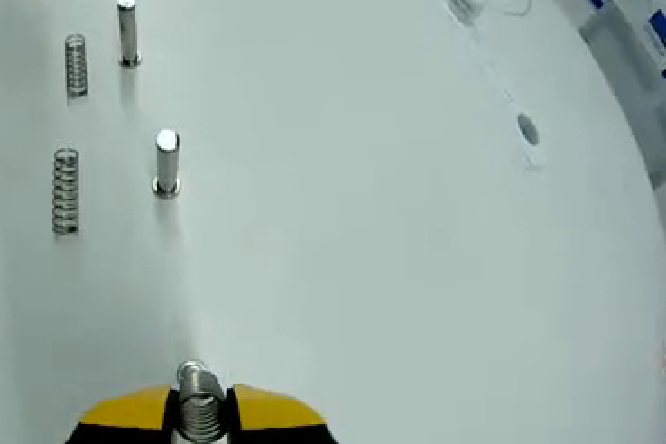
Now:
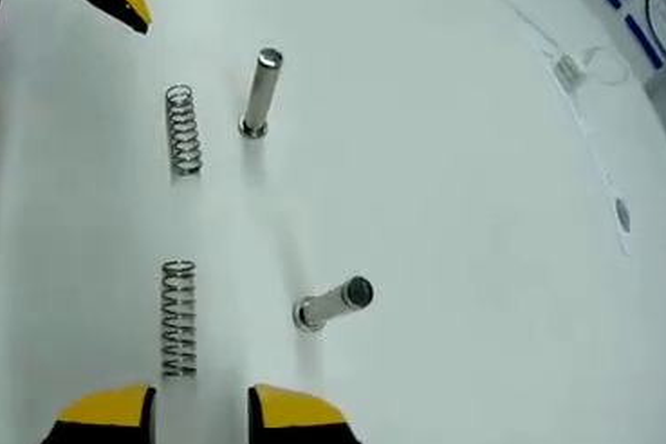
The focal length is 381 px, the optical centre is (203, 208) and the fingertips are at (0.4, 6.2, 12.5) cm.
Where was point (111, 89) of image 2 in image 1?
[30, 43]
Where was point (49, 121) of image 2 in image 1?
out of view
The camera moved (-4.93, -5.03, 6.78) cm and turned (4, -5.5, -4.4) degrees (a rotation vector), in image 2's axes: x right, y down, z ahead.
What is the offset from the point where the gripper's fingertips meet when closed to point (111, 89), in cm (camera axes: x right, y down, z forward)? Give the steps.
Same point in image 1: (30, 43)
Lens distortion: too large to triangulate
Estimated depth: about 22.1 cm
Right of the camera: about -5.7 cm
Down from the camera: about -7.3 cm
Offset = (right, down, depth) - fingertips = (-5.7, -7.3, 22.1) - (0.4, 6.2, 12.5) = (-6.1, -13.5, 9.6) cm
Between the fingers? no
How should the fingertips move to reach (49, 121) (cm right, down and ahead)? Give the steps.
Same point in image 1: out of view, so can't triangulate
Estimated depth: about 21.0 cm
Right of the camera: about -9.2 cm
Down from the camera: about -5.2 cm
Offset = (right, down, depth) - fingertips = (-9.2, -5.2, 21.0) - (0.4, 6.2, 12.5) = (-9.6, -11.4, 8.5) cm
Between the fingers? no
